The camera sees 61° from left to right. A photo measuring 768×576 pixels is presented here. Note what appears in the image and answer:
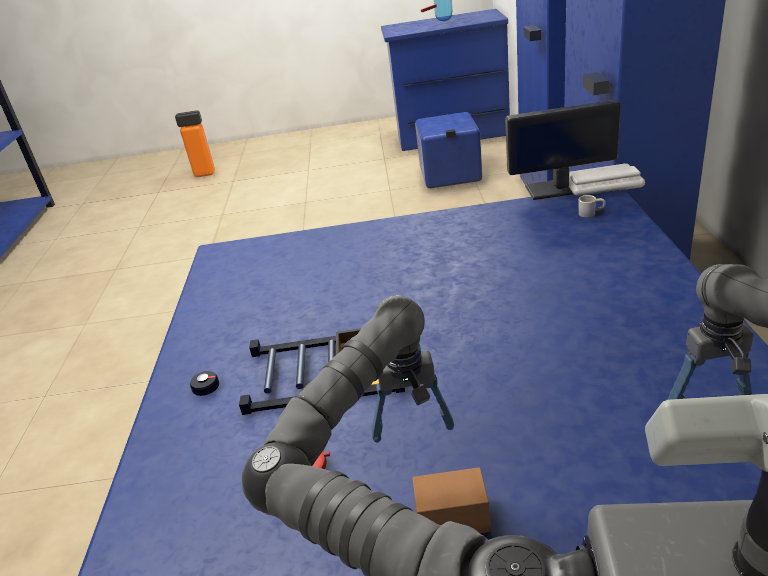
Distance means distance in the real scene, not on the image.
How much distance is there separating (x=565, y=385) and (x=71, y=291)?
131.94 inches

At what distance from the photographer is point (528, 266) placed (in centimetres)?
211.2

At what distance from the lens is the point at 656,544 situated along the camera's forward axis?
2.179 ft

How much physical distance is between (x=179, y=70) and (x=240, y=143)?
78.4 centimetres

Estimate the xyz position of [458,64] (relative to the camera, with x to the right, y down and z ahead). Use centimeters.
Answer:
(55.6, -166.7, 490.9)

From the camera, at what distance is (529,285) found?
2020 millimetres

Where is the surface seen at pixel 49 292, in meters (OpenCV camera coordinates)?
(-2.050, 0.028, 4.032)

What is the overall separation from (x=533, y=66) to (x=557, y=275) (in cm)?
212.5

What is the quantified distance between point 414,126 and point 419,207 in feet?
3.51

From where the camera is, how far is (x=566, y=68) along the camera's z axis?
315.3 centimetres

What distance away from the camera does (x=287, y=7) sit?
545.8 centimetres

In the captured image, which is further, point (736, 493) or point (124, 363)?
point (124, 363)

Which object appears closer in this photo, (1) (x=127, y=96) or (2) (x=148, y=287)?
(2) (x=148, y=287)

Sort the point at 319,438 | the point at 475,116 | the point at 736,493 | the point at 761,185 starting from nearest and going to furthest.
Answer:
1. the point at 319,438
2. the point at 736,493
3. the point at 761,185
4. the point at 475,116

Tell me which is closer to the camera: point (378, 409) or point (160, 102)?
point (378, 409)

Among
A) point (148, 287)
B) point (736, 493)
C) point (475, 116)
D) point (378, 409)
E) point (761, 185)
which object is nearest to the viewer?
point (378, 409)

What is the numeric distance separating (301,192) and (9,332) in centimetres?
210.0

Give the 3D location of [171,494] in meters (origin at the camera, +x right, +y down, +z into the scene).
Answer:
(-0.484, 0.470, 1.498)

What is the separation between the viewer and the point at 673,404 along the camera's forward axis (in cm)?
57.2

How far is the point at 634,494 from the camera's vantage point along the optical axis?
1.34 metres

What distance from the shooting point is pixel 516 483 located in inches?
55.03

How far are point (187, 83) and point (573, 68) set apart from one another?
12.485ft

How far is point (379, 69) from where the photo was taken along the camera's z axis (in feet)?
18.94
